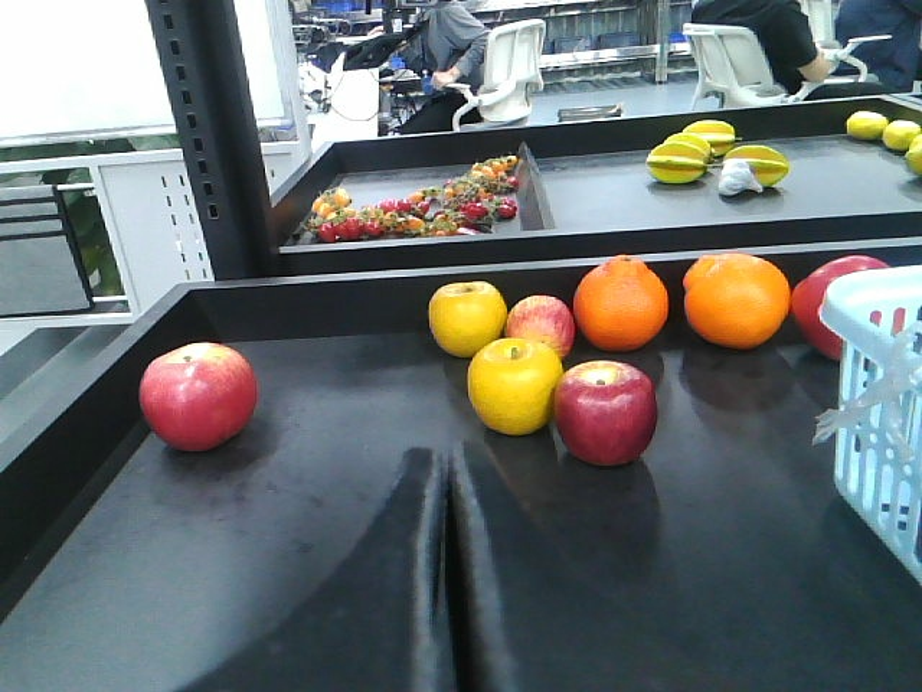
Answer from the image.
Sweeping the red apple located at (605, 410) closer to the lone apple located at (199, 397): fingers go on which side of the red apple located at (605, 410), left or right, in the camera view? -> Right.
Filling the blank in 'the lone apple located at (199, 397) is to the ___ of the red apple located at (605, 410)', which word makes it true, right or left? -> Left.
